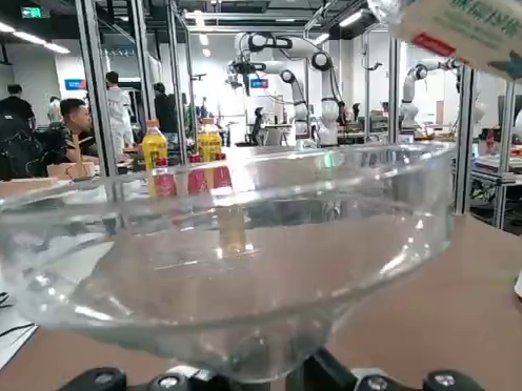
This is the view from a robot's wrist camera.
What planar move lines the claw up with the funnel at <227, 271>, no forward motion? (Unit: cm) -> 0.8 cm to the left and 4.5 cm up, roughly.
